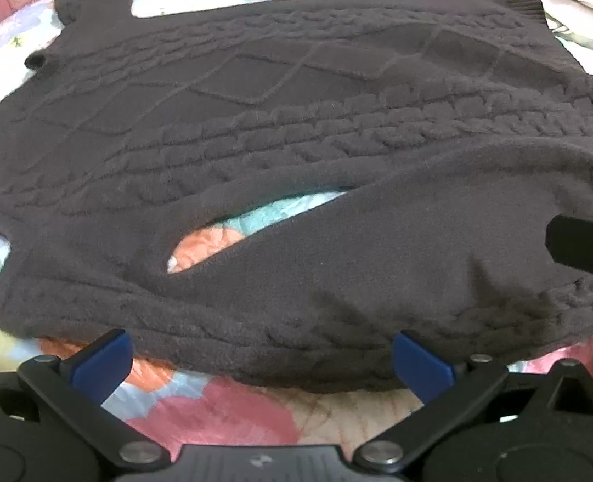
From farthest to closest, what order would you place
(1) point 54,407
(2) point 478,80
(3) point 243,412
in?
(2) point 478,80 → (3) point 243,412 → (1) point 54,407

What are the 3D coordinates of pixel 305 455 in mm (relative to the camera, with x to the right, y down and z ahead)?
(2, 36, 61)

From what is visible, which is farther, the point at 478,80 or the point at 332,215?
the point at 478,80

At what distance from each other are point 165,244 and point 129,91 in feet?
0.655

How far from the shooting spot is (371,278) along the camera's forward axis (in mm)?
268

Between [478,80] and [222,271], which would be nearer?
[222,271]

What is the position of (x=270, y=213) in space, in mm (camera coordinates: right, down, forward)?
(-19, -21, 307)

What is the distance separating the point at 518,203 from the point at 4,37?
2.593ft

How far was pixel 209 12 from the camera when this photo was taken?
45.1 centimetres

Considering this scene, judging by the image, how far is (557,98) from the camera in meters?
0.363

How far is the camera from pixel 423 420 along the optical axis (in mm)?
72

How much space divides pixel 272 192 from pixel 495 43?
1.103ft

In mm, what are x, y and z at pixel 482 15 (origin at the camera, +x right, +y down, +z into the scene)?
(263, -306, 457)

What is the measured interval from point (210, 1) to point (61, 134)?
0.309m

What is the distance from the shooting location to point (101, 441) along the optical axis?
6.1 centimetres

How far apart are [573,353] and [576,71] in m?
0.334

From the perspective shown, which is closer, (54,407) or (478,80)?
(54,407)

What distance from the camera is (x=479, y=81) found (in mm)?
360

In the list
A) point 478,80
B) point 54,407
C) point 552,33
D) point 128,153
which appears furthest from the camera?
point 552,33

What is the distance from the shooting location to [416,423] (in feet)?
0.235

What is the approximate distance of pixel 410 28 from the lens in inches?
16.08

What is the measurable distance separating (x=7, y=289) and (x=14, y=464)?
0.829 ft

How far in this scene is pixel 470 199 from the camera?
295mm
